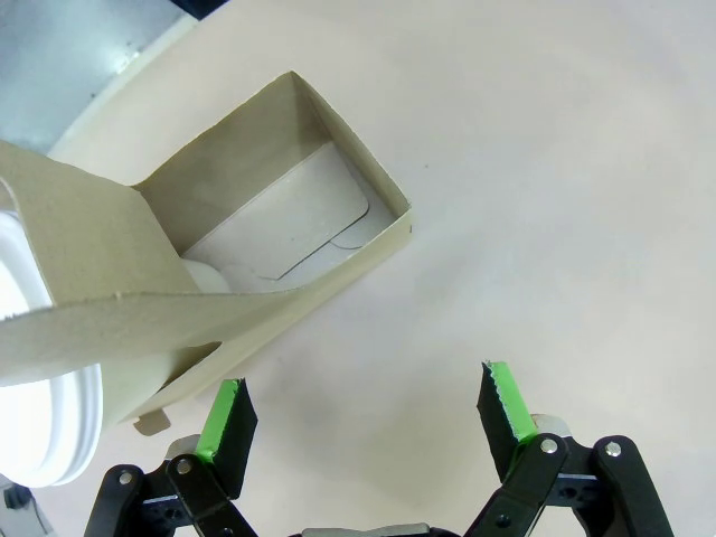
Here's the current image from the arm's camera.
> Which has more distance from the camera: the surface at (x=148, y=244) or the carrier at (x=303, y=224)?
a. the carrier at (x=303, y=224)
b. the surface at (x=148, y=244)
a
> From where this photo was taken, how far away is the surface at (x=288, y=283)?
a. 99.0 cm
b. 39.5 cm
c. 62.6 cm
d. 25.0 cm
d
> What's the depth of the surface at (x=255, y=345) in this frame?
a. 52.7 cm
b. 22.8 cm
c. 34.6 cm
b
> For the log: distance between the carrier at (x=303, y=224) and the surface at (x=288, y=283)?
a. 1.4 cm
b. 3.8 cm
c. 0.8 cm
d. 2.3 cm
b
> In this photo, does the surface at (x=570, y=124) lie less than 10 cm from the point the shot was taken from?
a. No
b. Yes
a
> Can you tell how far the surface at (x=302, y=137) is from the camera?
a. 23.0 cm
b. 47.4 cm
a
